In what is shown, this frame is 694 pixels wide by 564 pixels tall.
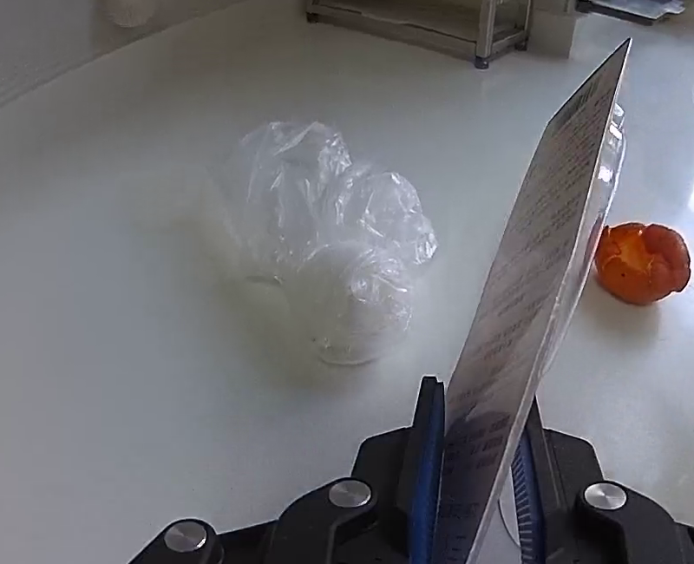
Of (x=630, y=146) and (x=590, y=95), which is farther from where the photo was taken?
(x=630, y=146)

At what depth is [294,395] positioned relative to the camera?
7.76 inches

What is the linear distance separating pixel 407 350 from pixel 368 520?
132 mm

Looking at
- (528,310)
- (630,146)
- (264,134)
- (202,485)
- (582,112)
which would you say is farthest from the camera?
(630,146)

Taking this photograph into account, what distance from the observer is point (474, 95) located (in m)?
0.37

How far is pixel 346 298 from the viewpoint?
0.18 metres

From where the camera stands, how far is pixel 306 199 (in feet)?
0.72

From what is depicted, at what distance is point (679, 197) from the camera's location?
0.27 metres

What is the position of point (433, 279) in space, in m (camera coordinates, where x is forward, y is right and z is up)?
(0.235, 0.038, 0.001)

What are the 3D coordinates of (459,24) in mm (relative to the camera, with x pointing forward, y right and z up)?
(422, 90, 227)

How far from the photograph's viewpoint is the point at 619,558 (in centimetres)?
6.1

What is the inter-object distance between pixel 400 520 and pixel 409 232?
135mm

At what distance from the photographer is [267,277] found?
24.4 centimetres

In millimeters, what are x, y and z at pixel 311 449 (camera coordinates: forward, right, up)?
(181, -14, -58)

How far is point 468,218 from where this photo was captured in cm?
26.7

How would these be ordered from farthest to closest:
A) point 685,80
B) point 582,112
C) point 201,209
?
point 685,80
point 201,209
point 582,112

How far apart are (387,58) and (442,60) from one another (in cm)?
4.8

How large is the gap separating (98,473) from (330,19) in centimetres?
47.8

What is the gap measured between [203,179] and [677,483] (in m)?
0.29

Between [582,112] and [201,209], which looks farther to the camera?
[201,209]

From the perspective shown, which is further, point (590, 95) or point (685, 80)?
point (685, 80)

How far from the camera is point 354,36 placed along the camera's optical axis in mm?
477

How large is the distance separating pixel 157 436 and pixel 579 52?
47.7 centimetres
